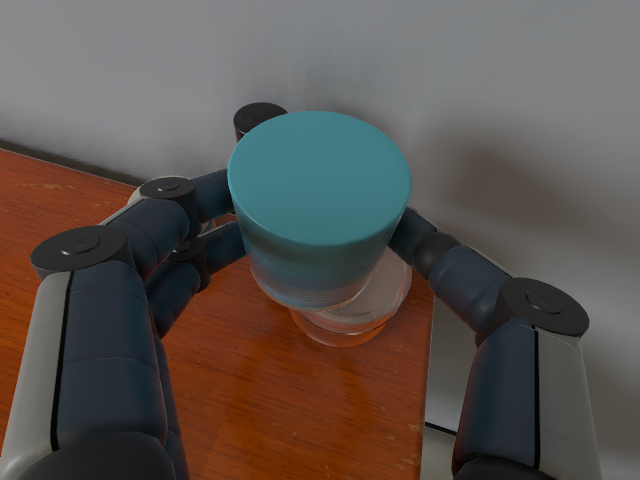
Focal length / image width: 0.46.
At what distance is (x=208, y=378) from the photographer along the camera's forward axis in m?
0.176

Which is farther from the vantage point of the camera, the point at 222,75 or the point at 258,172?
the point at 222,75

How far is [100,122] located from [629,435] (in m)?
0.724

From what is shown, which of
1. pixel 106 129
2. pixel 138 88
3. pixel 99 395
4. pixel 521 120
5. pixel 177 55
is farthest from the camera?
pixel 106 129

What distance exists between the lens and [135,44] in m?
0.167

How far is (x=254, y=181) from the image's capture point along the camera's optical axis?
0.311 feet

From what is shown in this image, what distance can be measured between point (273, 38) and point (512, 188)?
146mm

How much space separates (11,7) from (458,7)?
23.1cm

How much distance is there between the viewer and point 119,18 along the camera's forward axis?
157mm

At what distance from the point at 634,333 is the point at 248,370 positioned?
0.297m

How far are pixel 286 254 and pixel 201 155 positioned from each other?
16.4 cm

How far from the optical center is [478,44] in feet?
0.405

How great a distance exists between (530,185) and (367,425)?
0.157 m

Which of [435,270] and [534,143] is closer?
[435,270]

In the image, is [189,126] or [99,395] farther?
[189,126]

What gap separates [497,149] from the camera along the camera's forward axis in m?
0.156

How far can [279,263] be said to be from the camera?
99 millimetres

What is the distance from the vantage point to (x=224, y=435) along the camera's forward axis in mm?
162

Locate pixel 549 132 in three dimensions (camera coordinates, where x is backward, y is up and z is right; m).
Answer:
(-0.142, 0.049, 0.105)

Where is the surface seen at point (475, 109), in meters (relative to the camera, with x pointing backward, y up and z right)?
(-0.143, 0.060, 0.072)

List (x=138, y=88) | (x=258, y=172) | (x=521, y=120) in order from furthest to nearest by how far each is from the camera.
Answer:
1. (x=138, y=88)
2. (x=521, y=120)
3. (x=258, y=172)

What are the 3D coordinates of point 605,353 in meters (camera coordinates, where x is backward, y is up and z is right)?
(-0.280, -0.103, 0.258)

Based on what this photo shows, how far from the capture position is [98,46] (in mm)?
174
